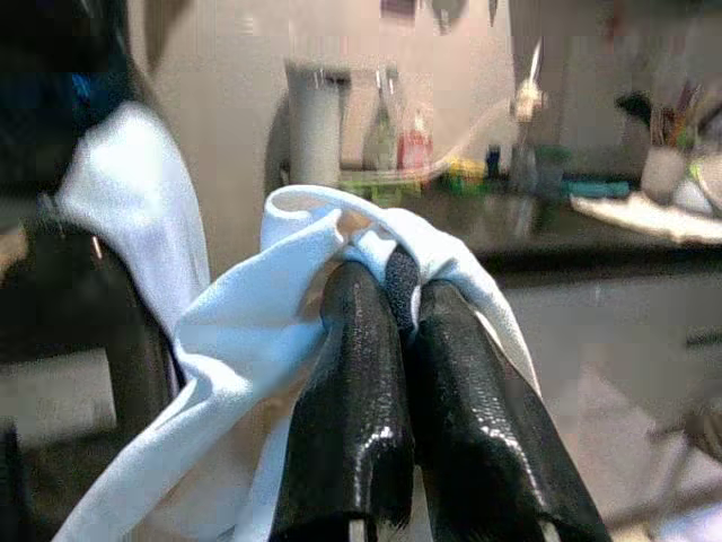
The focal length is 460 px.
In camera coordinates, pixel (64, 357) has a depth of 28.7cm.
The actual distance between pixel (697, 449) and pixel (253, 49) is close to 126.1cm.
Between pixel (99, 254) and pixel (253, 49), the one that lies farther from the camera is pixel (253, 49).
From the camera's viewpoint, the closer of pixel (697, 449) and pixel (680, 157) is pixel (697, 449).
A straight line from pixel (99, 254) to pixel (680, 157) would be 138.6cm long.
